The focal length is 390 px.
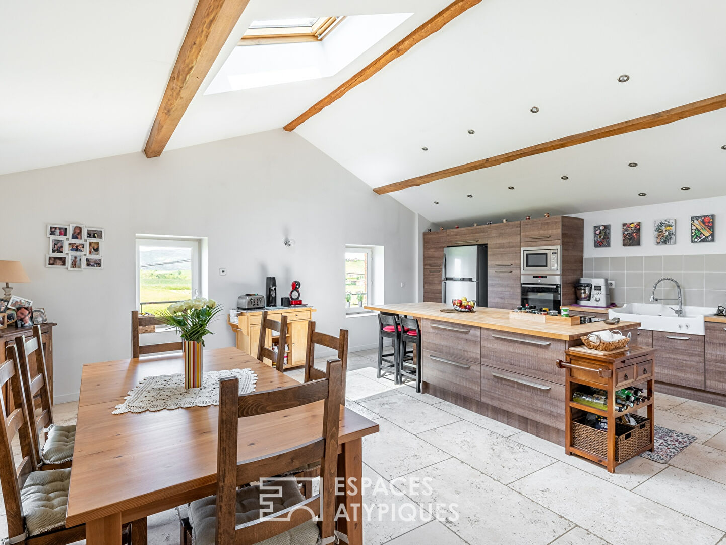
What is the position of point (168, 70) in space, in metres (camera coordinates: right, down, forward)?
(-1.18, -1.22, 2.36)

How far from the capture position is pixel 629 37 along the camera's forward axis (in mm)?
2674

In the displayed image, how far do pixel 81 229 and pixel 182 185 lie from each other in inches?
42.9

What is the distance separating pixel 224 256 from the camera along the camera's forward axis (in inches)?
187

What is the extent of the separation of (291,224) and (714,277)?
15.8ft

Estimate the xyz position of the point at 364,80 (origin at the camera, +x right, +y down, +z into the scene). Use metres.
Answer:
(0.02, -1.85, 3.77)

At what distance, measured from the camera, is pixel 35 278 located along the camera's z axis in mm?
3653

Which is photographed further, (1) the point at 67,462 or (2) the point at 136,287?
(2) the point at 136,287

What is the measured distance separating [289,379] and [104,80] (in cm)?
201

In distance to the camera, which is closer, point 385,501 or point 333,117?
point 385,501

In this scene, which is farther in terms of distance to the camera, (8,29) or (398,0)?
(398,0)

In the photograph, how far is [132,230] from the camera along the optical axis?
4132 millimetres

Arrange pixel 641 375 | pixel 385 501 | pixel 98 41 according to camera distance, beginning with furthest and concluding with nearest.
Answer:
pixel 641 375 → pixel 385 501 → pixel 98 41

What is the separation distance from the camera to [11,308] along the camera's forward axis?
321 centimetres

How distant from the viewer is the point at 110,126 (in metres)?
3.08

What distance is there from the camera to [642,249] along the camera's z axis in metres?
4.63

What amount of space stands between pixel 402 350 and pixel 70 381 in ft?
11.0

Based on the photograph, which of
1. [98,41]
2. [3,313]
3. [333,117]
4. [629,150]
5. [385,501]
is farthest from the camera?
[333,117]

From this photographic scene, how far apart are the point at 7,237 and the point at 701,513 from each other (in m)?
5.40

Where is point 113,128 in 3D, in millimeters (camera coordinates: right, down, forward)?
(-2014, -1161, 3138)

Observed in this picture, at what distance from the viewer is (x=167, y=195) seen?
4.34m

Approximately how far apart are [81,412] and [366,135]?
418cm

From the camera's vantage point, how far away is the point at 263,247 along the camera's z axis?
5.08m
